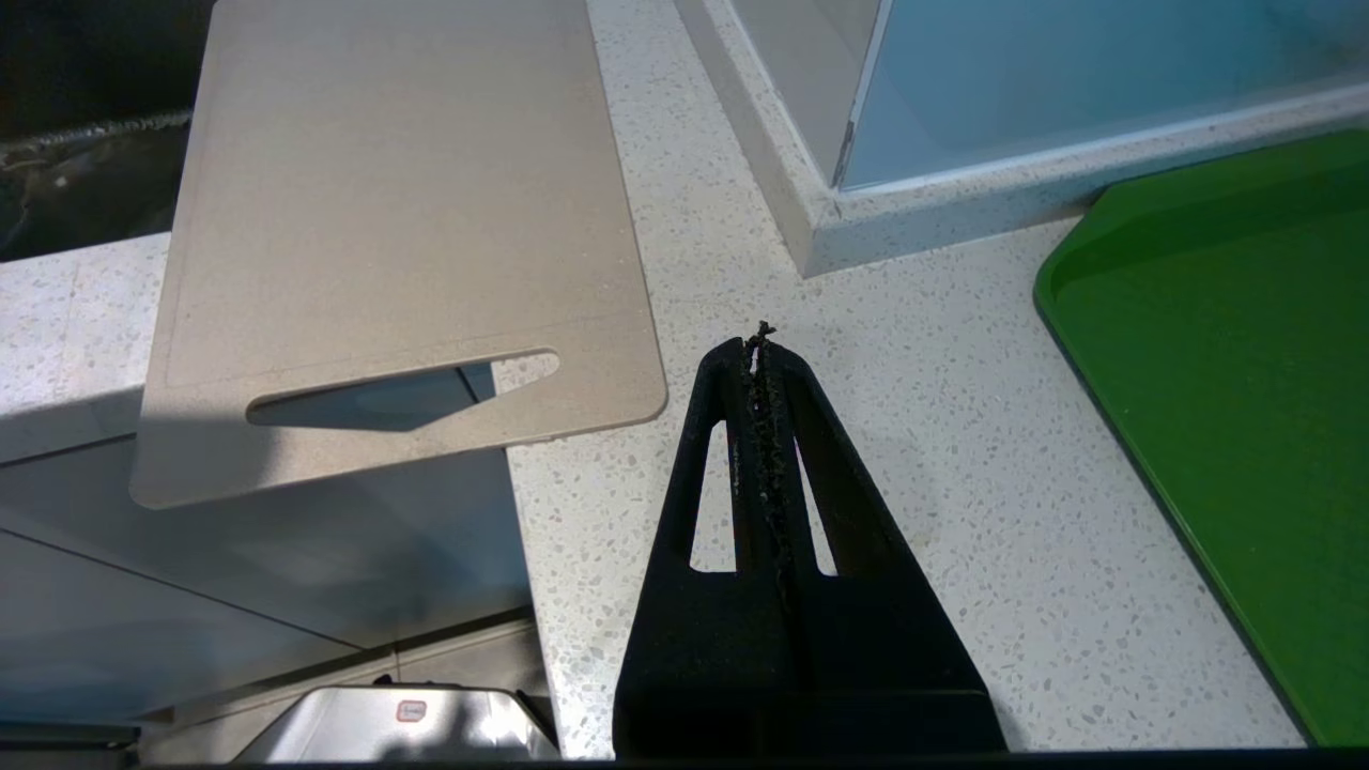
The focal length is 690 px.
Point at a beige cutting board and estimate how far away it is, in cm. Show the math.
Position in the image: (396, 194)
Edge pixels: (168, 259), (623, 177)
Span in pixels = sqrt((623 - 168)**2 + (259 - 177)**2) = 462 px
Actual span ~ 24.9 cm
Distance from the camera = focal length * actual span / span in pixels = 690 * 24.9 / 462 = 37.2 cm
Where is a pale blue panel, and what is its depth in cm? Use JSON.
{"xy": [1071, 74], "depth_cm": 31.1}
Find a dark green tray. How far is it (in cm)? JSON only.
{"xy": [1231, 373], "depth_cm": 34.4}
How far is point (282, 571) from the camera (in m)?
0.639
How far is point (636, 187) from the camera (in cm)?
39.4
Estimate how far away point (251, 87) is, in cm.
42.9
